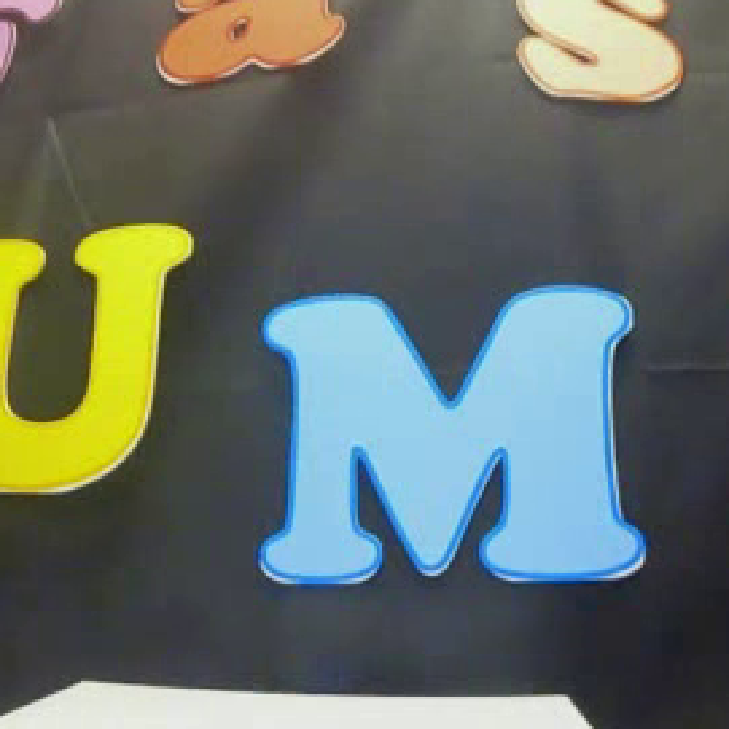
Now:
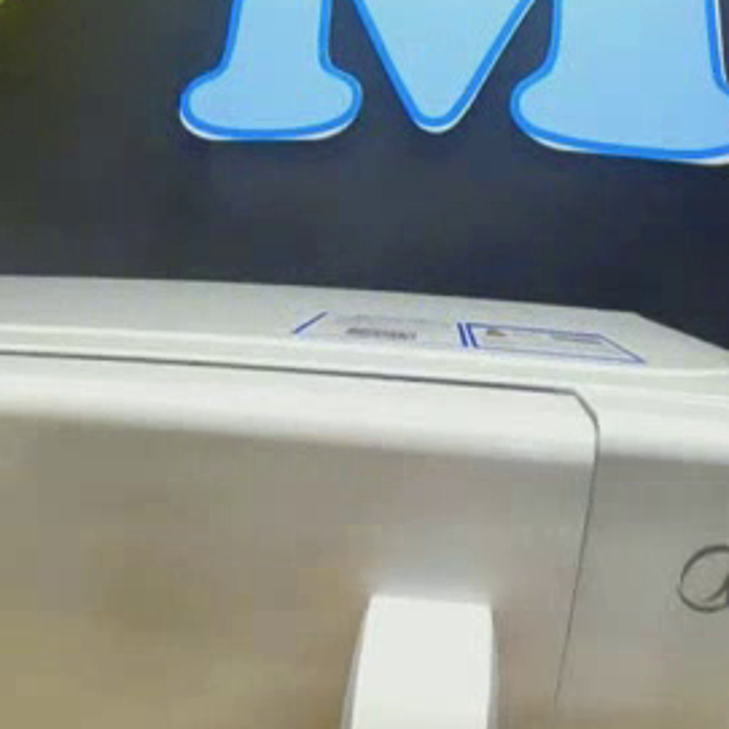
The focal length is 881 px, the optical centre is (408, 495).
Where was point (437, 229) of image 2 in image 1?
[438, 636]
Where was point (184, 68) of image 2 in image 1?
[260, 527]
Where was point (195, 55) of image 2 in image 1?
[266, 516]
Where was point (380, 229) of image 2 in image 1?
[401, 637]
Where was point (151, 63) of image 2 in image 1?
[234, 513]
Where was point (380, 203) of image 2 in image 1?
[400, 620]
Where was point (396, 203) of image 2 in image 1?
[410, 619]
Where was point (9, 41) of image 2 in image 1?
[129, 491]
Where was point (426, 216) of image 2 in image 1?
[431, 627]
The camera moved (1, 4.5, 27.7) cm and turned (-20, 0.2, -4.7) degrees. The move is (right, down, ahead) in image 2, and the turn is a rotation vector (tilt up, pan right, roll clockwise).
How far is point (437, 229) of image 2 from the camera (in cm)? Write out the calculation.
Match in image 1: (438, 636)
Lens distortion: too large to triangulate
Estimated depth ≈ 47.7 cm
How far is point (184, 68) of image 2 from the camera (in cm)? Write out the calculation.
Match in image 1: (260, 527)
Lens distortion: too large to triangulate
Estimated depth ≈ 46.4 cm
